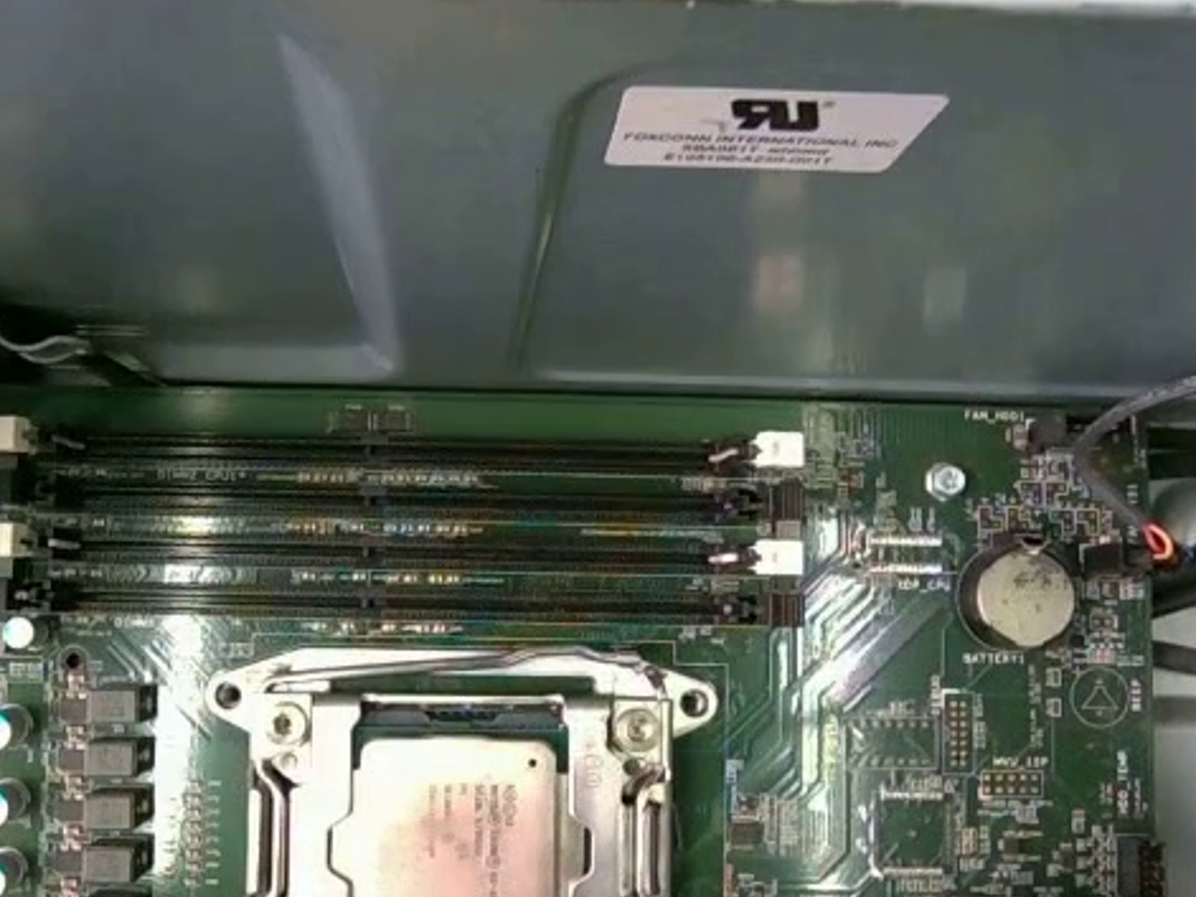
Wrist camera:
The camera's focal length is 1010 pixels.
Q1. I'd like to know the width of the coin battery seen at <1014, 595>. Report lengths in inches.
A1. 0.9 inches

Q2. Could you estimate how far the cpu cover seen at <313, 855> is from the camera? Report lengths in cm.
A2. 19.6 centimeters

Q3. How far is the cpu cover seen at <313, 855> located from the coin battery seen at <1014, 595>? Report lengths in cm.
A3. 14.9 centimeters

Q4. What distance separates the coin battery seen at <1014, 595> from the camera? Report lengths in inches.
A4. 7.9 inches

